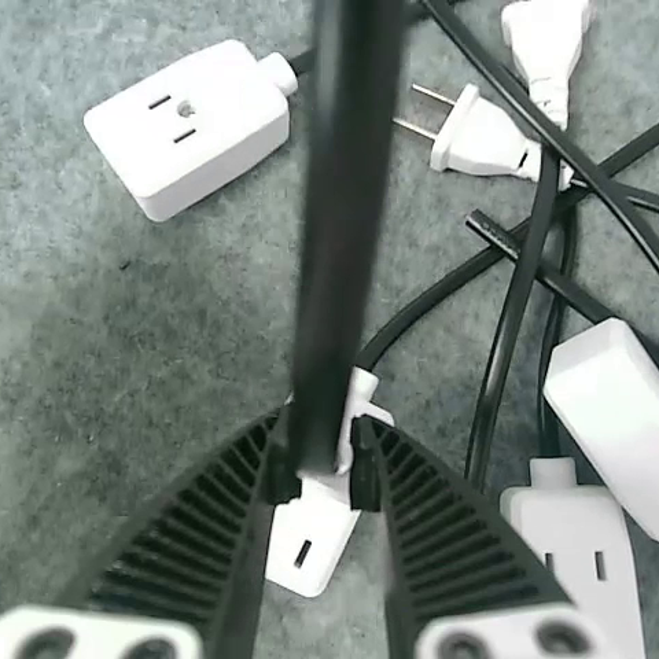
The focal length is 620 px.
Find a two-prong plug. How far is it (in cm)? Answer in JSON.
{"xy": [486, 136], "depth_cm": 17.0}
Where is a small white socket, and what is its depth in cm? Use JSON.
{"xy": [309, 541], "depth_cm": 15.3}
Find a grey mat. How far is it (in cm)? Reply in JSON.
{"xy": [39, 316], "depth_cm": 17.9}
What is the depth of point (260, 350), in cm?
17.6
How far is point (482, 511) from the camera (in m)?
0.098
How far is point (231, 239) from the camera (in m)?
0.180
